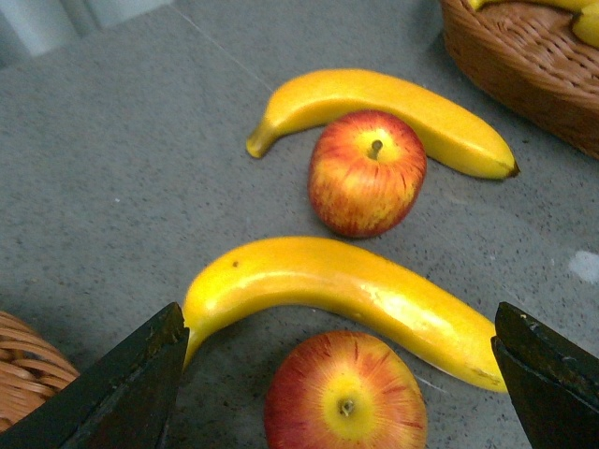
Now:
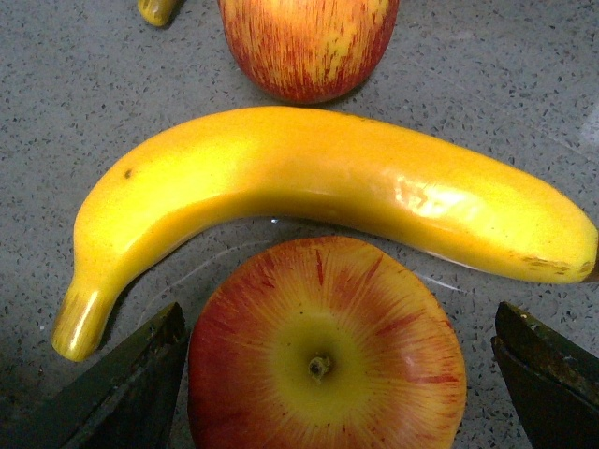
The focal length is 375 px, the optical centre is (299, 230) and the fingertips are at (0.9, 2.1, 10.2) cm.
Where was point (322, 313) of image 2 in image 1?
[354, 376]
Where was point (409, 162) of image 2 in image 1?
[411, 294]
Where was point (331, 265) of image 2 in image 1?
[363, 350]
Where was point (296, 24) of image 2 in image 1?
[358, 200]
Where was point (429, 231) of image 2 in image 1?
[417, 340]
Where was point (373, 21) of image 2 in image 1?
[403, 204]
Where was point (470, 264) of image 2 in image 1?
[440, 367]
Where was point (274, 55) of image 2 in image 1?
[340, 211]
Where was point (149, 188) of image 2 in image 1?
[246, 276]
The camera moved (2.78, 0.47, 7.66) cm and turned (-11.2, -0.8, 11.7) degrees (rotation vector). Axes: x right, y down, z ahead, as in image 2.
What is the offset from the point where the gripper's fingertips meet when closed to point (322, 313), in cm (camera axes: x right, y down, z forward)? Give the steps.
Match in image 1: (354, 376)
Lens distortion: small
Corrected for the turn = (354, 376) rotated by (11.2, 0.8, -11.7) degrees = (376, 284)
Parallax in x = 376 − 322 = 54 px
Pixels from centre = 376 − 299 = 77 px
Depth = (focal length × move right − pixels from centre × move ahead) / parallax = (375 × 2.78 − 77 × 7.66) / 54 = (1042.5 − 589.82) / 54 = 452.68 / 54 = 8.4 cm
Right of the camera = (x − centre x) × depth / focal length = (322 − 299) × 8.4 / 375 = 0.5 cm
Down from the camera = (y − centre y) × depth / focal length = (313 − 230) × 8.4 / 375 = 1.9 cm
Offset = (right, down, depth) − fingertips = (0.5, 1.9, 8.4) − (0.9, 2.1, 10.2) = (-0.4, -0.2, -1.8) cm
Would closing now pinch that exact spot? maybe
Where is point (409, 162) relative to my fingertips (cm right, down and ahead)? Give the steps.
Match in image 1: (411, 294)
Lens distortion: small
Corrected for the turn = (411, 294) rotated by (11.2, 0.8, -11.7) degrees = (419, 196)
Parallax in y = 196 − 162 = 34 px
Pixels from centre = 196 − 230 = -34 px
Depth = (focal length × move down − pixels from centre × move ahead) / parallax = (375 × 0.47 − (-34) × 7.66) / 34 = (176.25 − (-260.44)) / 34 = 436.69 / 34 = 12.8 cm
Right of the camera = (x − centre x) × depth / focal length = (409 − 299) × 12.8 / 375 = 3.8 cm
Down from the camera = (y − centre y) × depth / focal length = (162 − 230) × 12.8 / 375 = -2.3 cm
Offset = (right, down, depth) − fingertips = (3.8, -2.3, 12.8) − (0.9, 2.1, 10.2) = (2.9, -4.4, 2.6) cm
Would closing now pinch that exact spot? no
